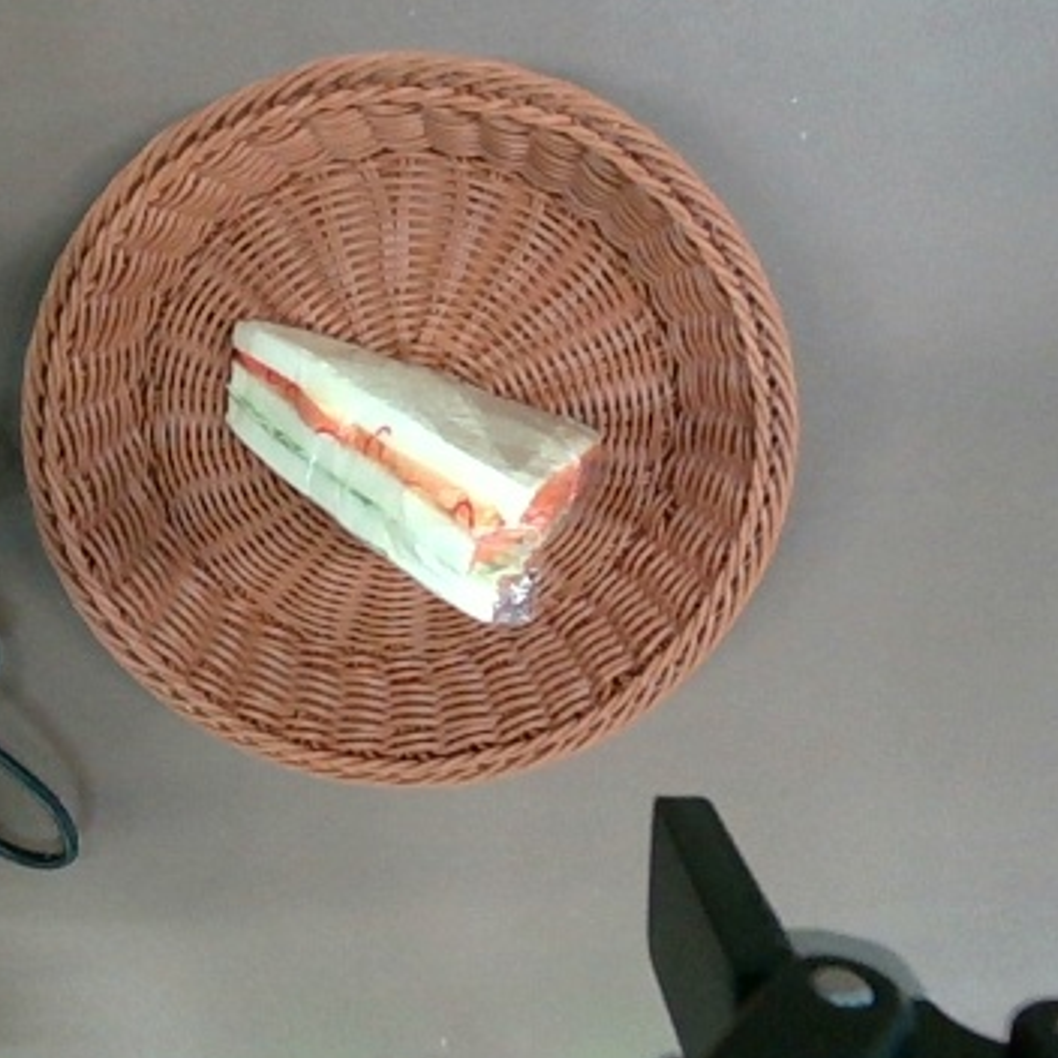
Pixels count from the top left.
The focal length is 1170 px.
(1) If a lid made to fit the round reddish-brown basket near <127, 485> were put over the sandwich, would it be too small?
A. yes
B. no
Solution: B
(2) If the length of the round reddish-brown basket near <127, 485> is found by multiplying the length of the sandwich by some factor, would a factor bigger than 1 be wrong?
A. yes
B. no
Solution: B
